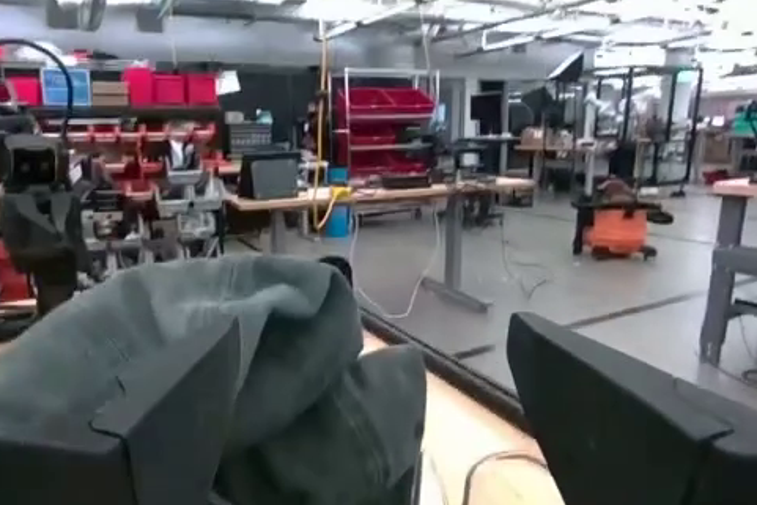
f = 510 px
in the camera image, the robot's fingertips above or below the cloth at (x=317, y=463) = above
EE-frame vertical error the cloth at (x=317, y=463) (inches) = down: 4.0
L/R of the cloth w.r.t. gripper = left
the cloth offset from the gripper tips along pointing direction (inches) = 2.7
